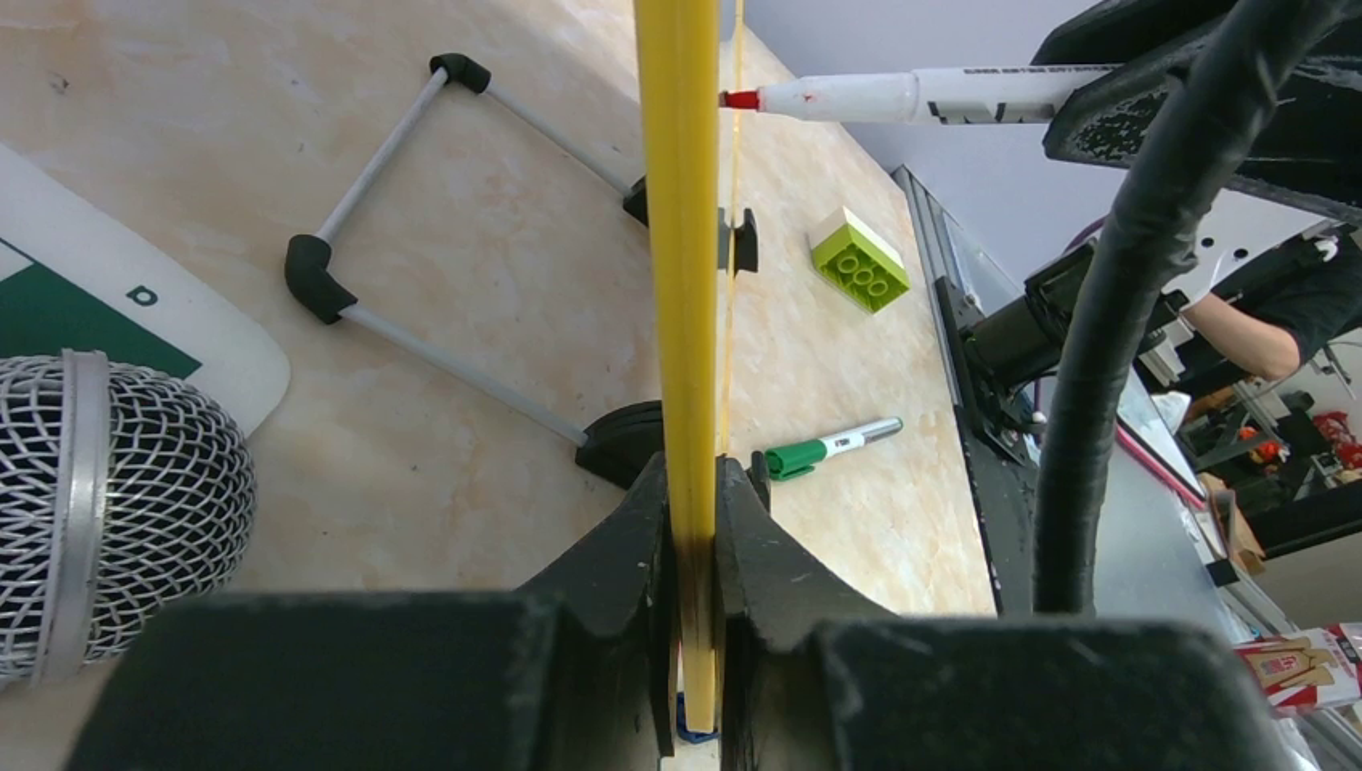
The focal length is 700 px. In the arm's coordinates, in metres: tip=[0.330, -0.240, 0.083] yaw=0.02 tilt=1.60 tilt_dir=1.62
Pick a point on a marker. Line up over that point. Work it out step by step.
Marker: pixel (977, 95)
Going straight down, the gripper lands at: (526, 595)
Error right in the image: about 0.002 m
Error up in the image: about 0.042 m
Image right, in the arm's axes = (cos(yaw), sin(yaw)) = (cos(0.02), sin(0.02)) = (1.000, 0.020)
Image up, in the arm's axes = (-sin(yaw), cos(yaw)) = (-0.020, 1.000)
Move = error right * image right + error up * image up = 0.002 * (1.000, 0.020) + 0.042 * (-0.020, 1.000) = (0.001, 0.042) m
Goal = tip + move = (0.330, -0.240) + (0.001, 0.042) = (0.331, -0.198) m
Distance to move = sqrt(0.001^2 + 0.042^2) = 0.042 m
Lined up before the move (within 0.02 m)? 0.042 >= 0.02, so no
